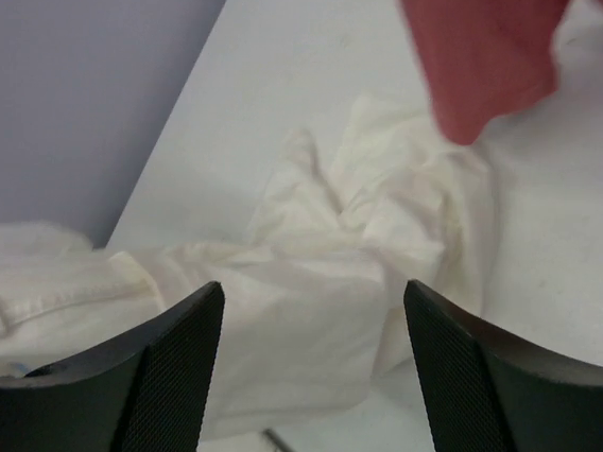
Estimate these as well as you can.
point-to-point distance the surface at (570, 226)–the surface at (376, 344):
7.8 inches
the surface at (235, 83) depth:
26.2 inches
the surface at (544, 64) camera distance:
12.9 inches
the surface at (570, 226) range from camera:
13.6 inches
